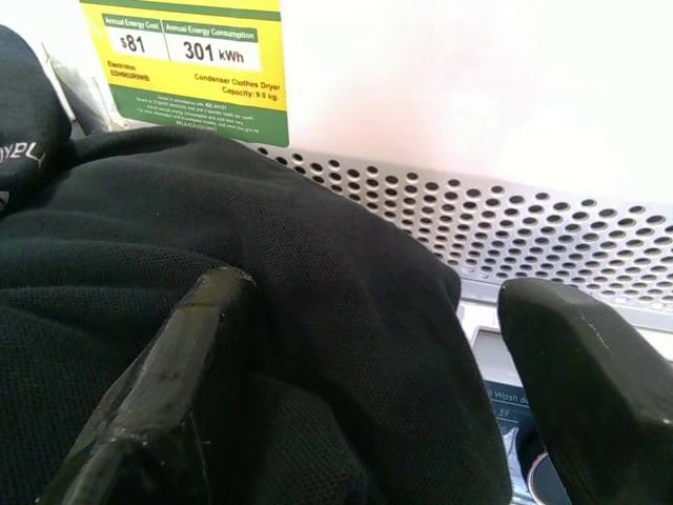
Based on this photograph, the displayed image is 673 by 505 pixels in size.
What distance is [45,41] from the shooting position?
162 millimetres

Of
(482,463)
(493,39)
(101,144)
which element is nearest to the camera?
(482,463)

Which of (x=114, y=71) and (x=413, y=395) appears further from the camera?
(x=114, y=71)

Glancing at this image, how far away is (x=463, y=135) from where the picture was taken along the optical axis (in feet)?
0.42

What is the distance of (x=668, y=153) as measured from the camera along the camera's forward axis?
0.383 ft

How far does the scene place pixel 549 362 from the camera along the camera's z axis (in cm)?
7.6

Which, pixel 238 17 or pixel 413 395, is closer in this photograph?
pixel 413 395

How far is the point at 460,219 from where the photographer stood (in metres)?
0.17

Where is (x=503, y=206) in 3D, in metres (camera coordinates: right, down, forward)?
(0.058, -0.017, 0.150)

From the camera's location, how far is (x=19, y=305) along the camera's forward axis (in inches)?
3.44

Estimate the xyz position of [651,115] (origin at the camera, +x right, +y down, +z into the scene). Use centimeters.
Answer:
(8.4, -3.7, 11.2)

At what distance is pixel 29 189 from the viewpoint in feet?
0.44

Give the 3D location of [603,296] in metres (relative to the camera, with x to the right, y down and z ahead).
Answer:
(0.116, 0.019, 0.184)

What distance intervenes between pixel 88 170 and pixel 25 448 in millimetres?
91

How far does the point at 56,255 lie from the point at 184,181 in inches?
1.49

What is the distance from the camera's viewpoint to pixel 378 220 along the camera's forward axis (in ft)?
0.40

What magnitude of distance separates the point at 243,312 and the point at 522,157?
9.6 cm

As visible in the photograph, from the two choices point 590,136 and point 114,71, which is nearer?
point 590,136

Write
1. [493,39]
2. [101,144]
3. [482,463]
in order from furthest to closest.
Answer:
[101,144]
[493,39]
[482,463]

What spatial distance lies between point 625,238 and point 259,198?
0.13m

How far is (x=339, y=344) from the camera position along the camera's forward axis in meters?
0.09

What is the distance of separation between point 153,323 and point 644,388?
0.09 meters

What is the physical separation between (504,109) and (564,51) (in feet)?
0.07
